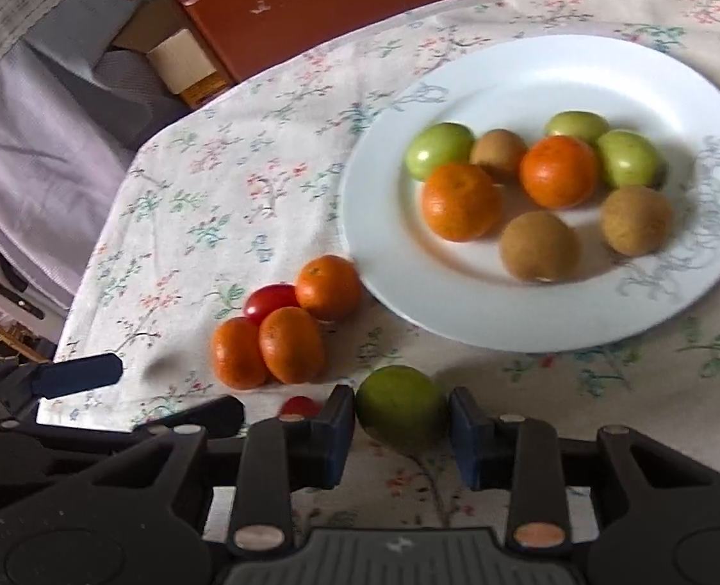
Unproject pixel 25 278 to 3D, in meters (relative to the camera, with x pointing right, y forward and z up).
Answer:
(-0.616, 0.719, 0.023)

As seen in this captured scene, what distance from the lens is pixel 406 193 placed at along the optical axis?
0.773ft

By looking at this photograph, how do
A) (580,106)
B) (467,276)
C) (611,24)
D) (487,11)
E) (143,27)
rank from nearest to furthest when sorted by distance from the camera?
(467,276) < (580,106) < (611,24) < (487,11) < (143,27)

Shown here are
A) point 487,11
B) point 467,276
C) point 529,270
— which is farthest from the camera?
point 487,11

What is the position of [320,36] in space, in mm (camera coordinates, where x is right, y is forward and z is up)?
(-37, 362, 215)

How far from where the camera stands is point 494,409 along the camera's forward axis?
0.543 feet

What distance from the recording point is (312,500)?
0.177 m

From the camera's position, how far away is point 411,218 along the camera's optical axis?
225 mm

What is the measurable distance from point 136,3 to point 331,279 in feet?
2.032

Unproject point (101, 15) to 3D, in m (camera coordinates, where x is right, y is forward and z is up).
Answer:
(-0.351, 0.486, 0.361)

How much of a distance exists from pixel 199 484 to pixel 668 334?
6.28 inches

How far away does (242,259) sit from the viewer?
0.914 feet

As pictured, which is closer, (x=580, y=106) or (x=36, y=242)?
(x=580, y=106)

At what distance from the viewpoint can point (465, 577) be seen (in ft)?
0.162

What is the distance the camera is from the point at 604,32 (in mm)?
238

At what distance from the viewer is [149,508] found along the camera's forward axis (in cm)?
6.1

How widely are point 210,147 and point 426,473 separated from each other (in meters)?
0.329

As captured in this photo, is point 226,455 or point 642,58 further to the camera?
point 642,58

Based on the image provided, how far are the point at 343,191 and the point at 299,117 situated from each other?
0.412 feet

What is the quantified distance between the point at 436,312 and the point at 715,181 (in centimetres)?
13.4

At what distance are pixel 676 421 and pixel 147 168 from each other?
454 mm

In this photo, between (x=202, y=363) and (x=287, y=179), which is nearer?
(x=202, y=363)

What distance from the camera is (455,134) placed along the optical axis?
213 mm
